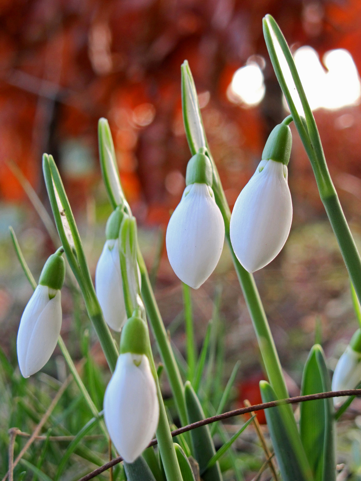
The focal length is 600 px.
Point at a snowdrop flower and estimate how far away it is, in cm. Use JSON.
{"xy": [264, 206], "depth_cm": 9.5}
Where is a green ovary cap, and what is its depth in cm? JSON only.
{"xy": [278, 144], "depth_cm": 9.8}
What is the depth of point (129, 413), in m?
0.08
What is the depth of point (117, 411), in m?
0.08
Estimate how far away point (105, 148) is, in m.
0.12
